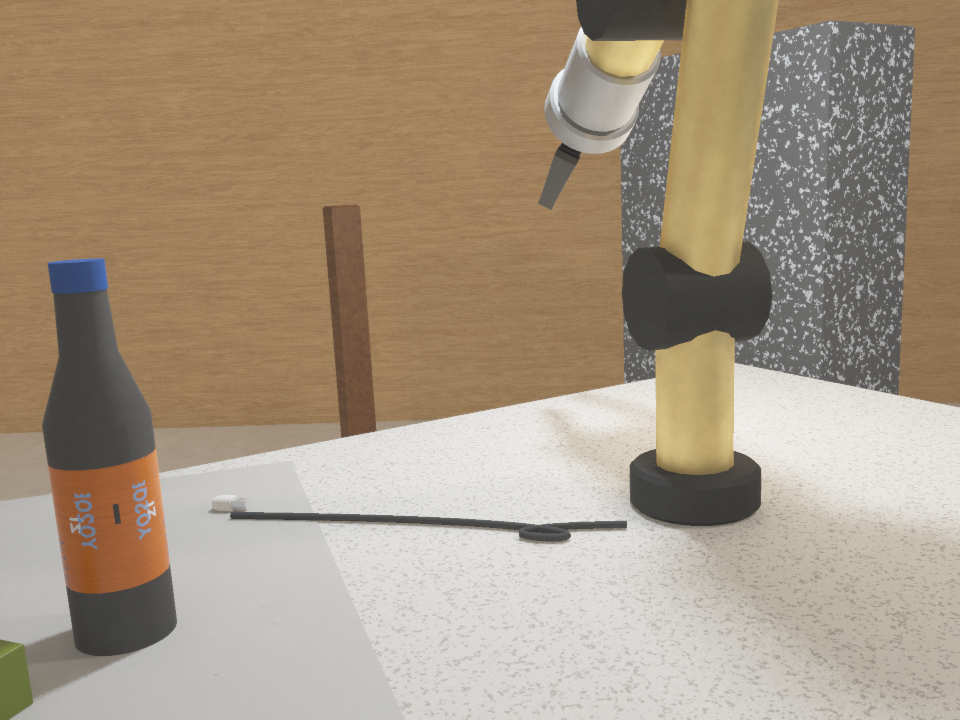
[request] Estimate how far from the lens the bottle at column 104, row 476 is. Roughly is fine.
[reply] The camera is 502 millimeters from the bottle at column 104, row 476.
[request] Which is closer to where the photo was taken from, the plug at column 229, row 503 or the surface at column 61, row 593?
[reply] The surface at column 61, row 593 is in front.
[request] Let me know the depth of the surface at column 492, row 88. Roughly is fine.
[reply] About 3920 millimeters from the camera.
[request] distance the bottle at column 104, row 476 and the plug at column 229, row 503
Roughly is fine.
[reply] Looks like 250 millimeters.
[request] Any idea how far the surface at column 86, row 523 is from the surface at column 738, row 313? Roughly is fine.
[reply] roughly 464 millimeters
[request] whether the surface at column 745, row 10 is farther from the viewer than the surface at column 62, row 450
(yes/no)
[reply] Yes
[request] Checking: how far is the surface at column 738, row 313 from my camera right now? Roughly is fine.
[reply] About 658 millimeters.
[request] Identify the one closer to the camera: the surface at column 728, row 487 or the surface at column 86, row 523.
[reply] The surface at column 86, row 523 sits closer.
